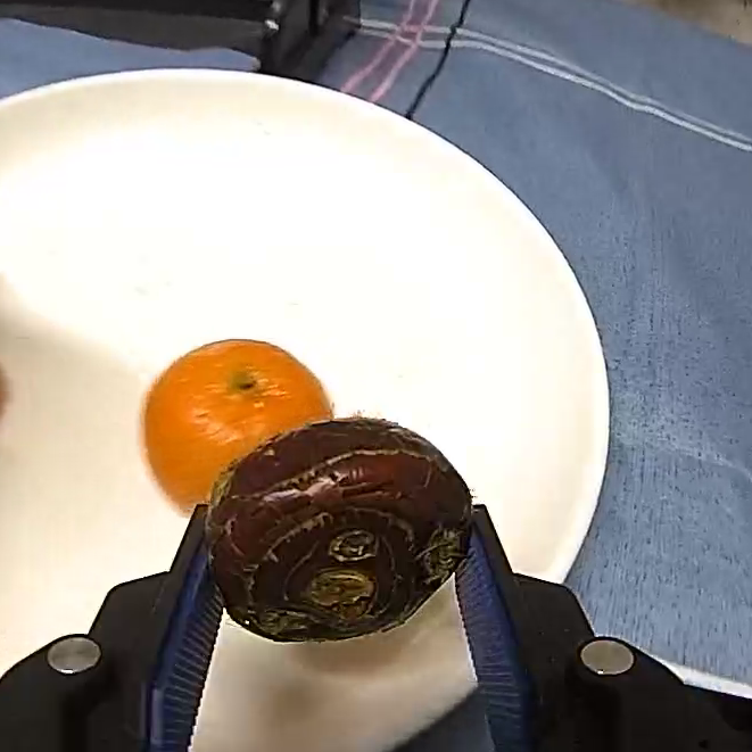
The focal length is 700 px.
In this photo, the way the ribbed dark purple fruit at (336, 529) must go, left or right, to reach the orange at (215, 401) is left.
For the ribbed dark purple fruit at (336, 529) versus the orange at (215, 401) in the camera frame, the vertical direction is down.
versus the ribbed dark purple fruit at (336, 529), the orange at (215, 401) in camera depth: farther
